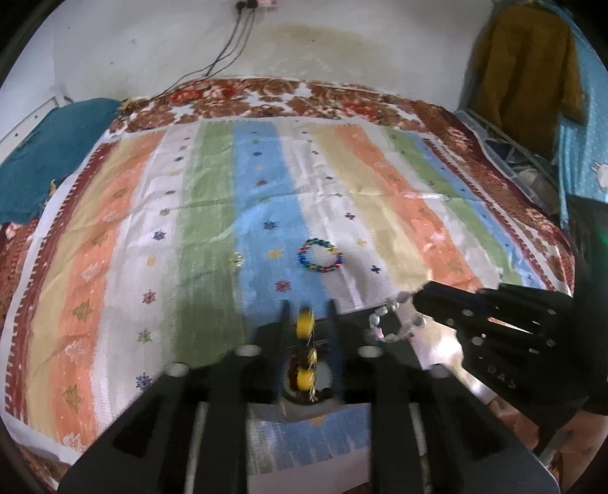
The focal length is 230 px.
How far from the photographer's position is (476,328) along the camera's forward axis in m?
0.103

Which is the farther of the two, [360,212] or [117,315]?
[360,212]

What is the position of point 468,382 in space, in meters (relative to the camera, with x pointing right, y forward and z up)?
(0.225, 0.231, -0.185)

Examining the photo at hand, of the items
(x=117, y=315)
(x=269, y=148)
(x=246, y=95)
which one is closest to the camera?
(x=117, y=315)

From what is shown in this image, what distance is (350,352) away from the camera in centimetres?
7.7

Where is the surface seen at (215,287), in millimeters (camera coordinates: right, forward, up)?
(-121, 288, -47)

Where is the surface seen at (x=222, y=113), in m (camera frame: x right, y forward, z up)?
(-0.285, 0.644, 0.459)

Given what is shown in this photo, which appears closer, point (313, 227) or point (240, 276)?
point (240, 276)

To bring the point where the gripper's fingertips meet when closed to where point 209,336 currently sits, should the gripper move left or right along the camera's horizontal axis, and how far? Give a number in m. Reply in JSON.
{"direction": "left", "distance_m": 0.115}

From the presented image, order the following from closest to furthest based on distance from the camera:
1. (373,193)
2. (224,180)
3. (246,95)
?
(224,180) < (373,193) < (246,95)

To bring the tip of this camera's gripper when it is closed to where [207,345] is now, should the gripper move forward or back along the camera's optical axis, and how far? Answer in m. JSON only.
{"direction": "forward", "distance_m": 0.104}

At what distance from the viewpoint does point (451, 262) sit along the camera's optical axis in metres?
0.391

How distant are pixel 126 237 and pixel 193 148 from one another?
11.65 inches

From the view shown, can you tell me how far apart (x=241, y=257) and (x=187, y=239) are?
96mm

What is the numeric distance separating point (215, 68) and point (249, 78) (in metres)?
0.151

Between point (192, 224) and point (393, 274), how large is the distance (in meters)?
0.334

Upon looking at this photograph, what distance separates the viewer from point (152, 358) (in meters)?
0.206

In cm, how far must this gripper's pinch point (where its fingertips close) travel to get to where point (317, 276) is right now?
19.8

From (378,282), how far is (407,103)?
1.013m

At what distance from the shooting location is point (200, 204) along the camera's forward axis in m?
0.384

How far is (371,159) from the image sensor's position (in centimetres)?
58.6

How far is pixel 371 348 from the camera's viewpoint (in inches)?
3.08

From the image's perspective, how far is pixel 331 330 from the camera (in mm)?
91

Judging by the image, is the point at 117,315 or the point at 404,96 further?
the point at 404,96

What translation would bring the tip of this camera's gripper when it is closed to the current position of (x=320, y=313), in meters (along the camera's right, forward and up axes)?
(0.016, 0.161, -0.045)

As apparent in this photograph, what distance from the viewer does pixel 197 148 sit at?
0.491 metres

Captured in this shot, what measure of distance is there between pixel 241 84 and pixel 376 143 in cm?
58.3
